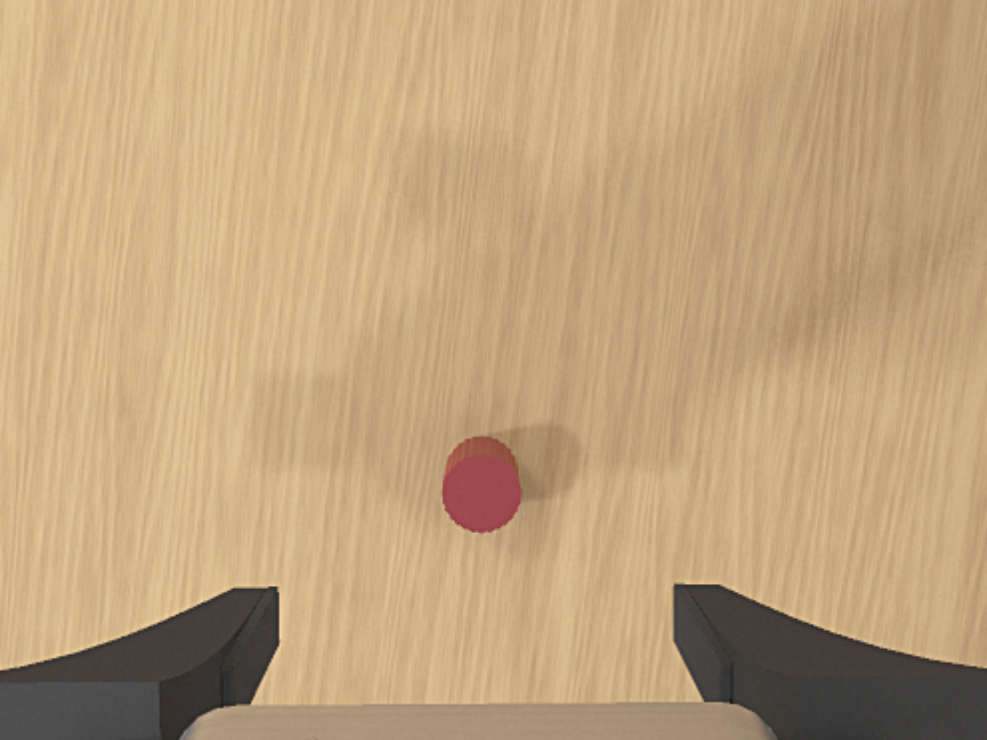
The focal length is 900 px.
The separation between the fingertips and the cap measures 0.119 metres.
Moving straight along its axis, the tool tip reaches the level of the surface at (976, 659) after 0.143 metres.
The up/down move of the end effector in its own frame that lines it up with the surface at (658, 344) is 0.031 metres up.
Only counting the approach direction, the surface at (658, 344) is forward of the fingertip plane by 0.145 metres.
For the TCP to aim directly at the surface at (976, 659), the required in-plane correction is 0.172 metres to the right and 0.078 metres down.
